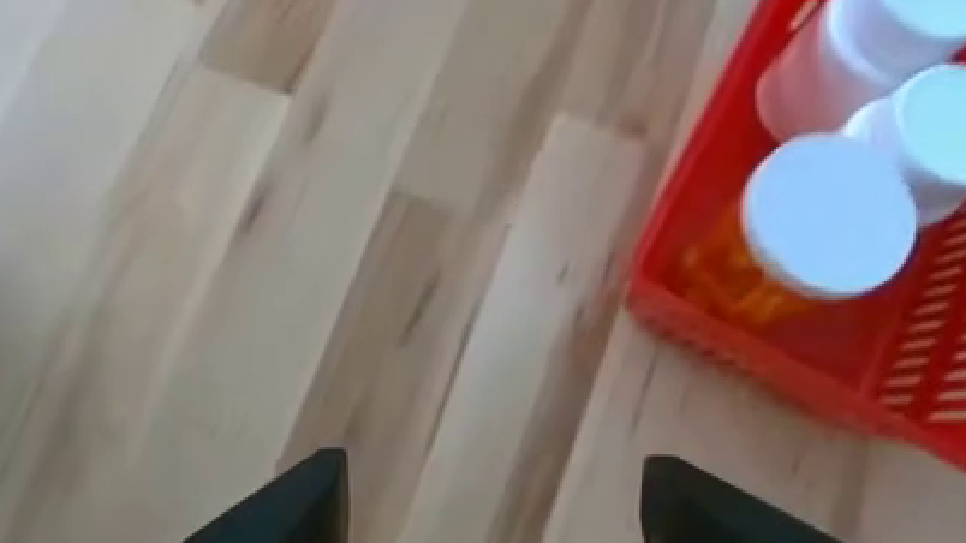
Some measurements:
Input: Suppose another picture is butted against this photo's right edge. Is the red basket @ 907,361 nearer that shared border than the opposite edge?
[A] yes
[B] no
Output: A
Input: Measuring distance in pixels from the image's bottom edge, which of the pill bottle @ 919,3 or the white cap @ 827,210 is farther?
[A] the pill bottle
[B] the white cap
Output: A
